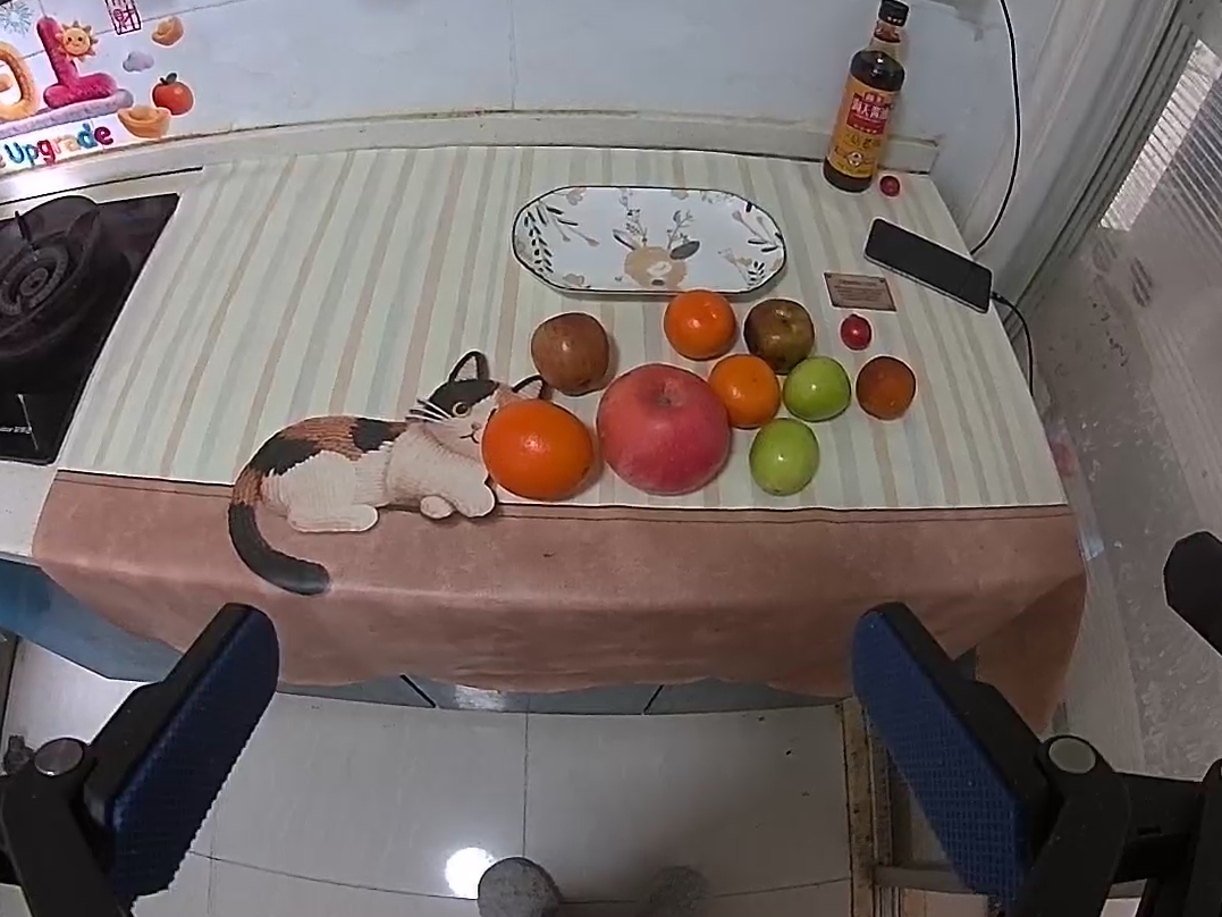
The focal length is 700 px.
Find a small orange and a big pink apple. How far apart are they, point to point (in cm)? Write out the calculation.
Small orange: pixel (743, 381), depth ≈ 55.0 cm
Big pink apple: pixel (662, 422), depth ≈ 49.6 cm
Gap in the image plane ≈ 8.1 cm
Depth gap = 55.0 − 49.6 = 5.4 cm
Total distance = √(gap in the image plane² + depth gap²) = √(8.1² + 5.4²) = 9.7 cm
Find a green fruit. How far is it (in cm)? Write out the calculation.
Position in the image: (782, 457)
Edges: (784, 419), (784, 494)
Apparent size = 494 − 419 = 75 px
Real size ≈ 5.8 cm
Depth = focal length × real size ÷ apparent size = 700 × 5.8 ÷ 75 = 54.1 cm
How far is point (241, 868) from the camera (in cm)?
94.0
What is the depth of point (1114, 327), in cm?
57.2
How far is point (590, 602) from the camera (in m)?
0.492
